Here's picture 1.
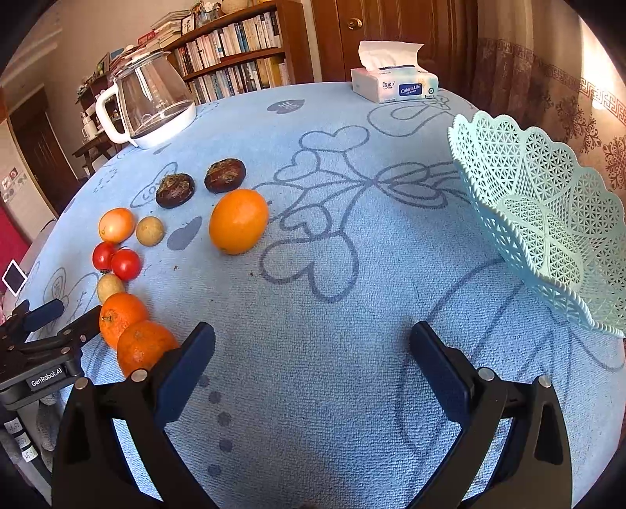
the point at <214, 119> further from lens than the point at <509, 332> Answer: yep
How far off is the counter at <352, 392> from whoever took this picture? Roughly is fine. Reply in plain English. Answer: 10 cm from the camera.
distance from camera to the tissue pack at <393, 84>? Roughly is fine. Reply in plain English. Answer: Depth: 28 cm.
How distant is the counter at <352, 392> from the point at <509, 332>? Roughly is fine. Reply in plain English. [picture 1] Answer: It's about 10 cm.
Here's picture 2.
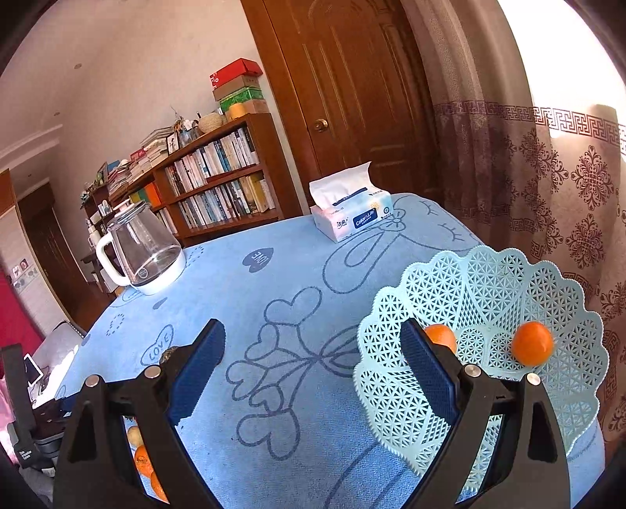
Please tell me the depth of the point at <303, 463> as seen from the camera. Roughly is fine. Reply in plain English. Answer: Estimated at 13 cm.
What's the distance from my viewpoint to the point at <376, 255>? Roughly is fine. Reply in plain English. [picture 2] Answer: Maybe 34 cm.
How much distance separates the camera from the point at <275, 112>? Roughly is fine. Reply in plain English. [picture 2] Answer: Close to 116 cm.
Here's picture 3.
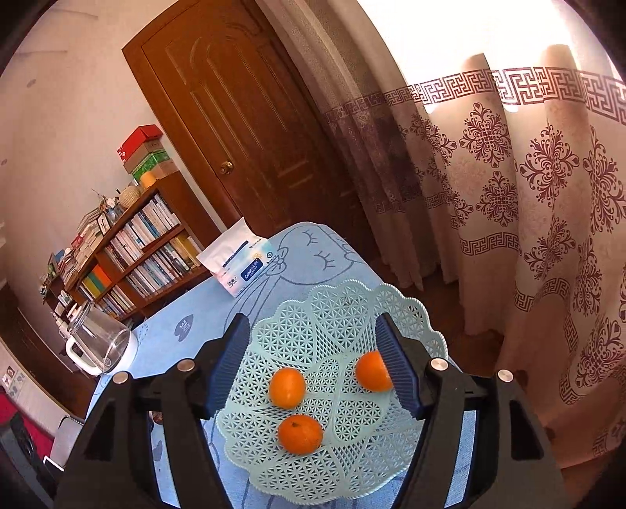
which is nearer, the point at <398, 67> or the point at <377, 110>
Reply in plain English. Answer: I'd say the point at <398, 67>.
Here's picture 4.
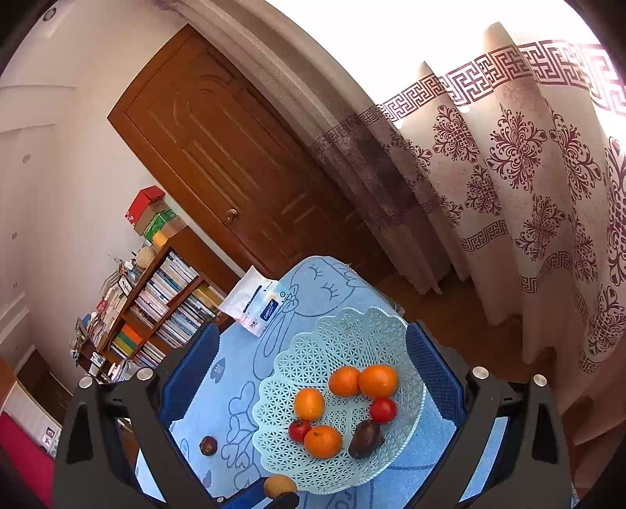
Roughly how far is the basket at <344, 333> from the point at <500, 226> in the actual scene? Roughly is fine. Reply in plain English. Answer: It's about 53 cm.
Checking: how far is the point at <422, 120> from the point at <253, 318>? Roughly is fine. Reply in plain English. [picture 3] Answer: They're about 61 cm apart.
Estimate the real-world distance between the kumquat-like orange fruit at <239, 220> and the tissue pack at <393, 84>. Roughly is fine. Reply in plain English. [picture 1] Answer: They're about 33 cm apart.
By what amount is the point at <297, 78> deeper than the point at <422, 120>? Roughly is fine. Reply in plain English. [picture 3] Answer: About 47 cm.
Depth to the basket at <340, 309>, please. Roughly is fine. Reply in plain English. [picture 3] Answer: Around 26 cm.
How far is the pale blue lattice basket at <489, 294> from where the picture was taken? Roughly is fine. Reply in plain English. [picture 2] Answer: Roughly 19 cm from the viewpoint.
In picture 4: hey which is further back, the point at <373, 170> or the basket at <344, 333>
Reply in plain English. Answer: The point at <373, 170> is the farther one.
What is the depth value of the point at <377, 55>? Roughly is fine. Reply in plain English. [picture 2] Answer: Looks like 85 cm.
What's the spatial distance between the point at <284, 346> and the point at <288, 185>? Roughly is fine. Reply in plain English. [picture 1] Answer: About 13 cm apart.
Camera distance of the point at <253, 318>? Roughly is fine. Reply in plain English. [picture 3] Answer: That's 37 cm.
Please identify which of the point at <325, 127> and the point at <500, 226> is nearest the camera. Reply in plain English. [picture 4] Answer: Closer: the point at <500, 226>
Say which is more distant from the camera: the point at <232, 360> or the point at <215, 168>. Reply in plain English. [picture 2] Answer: I think the point at <215, 168>.
